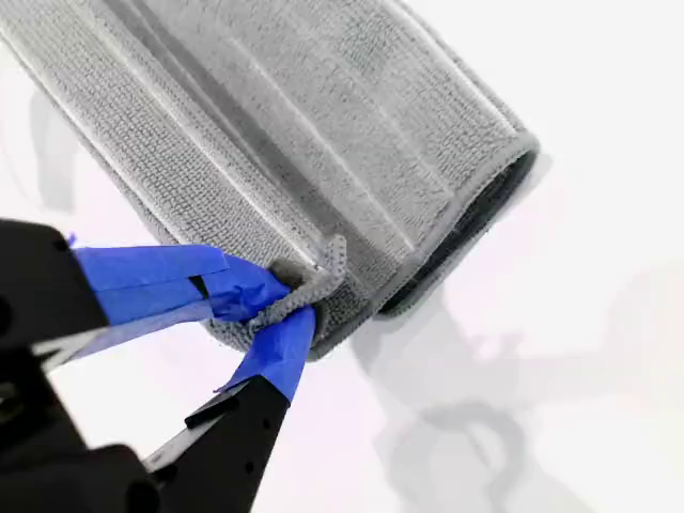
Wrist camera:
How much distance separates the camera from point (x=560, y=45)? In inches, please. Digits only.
6
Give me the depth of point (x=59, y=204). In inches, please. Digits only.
12
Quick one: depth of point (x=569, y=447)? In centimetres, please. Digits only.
18
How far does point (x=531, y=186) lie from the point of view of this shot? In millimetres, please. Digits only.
165
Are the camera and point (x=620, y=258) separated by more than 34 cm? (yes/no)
no
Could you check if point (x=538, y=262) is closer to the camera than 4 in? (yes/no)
no
